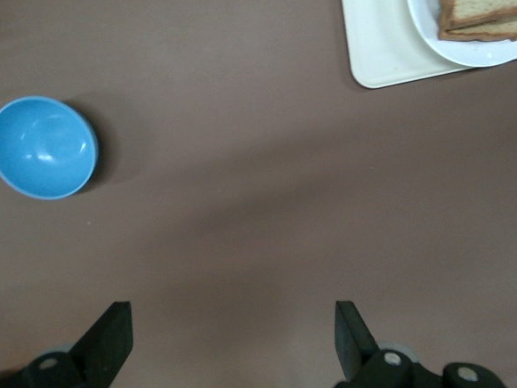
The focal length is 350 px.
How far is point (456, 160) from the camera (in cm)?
52.3
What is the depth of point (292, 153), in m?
0.51
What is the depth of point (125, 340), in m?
0.14
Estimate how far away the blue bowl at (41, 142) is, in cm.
46.3
